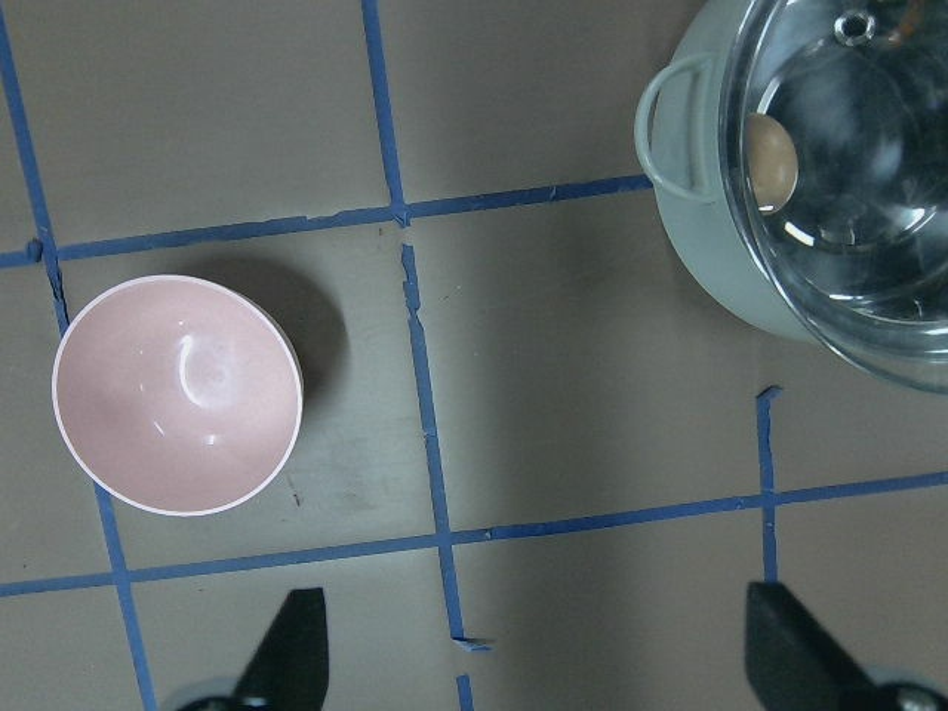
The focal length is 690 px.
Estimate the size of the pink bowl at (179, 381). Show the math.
Physical size ≈ 14.4 cm
Opposite edges: (177, 276), (177, 514)
Apparent size = 514 - 276 = 238 px
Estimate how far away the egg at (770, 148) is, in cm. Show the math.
Physical size ≈ 5.3 cm
Opposite edges: (766, 115), (779, 209)
Apparent size = √((779 - 766)² + (209 - 115)²) = 95 px
Distance from the camera = focal length · physical size / apparent size = 690 · 5.3 / 95 = 38.5 cm
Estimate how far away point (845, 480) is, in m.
0.500
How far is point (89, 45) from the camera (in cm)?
44.1
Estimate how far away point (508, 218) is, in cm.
46.5
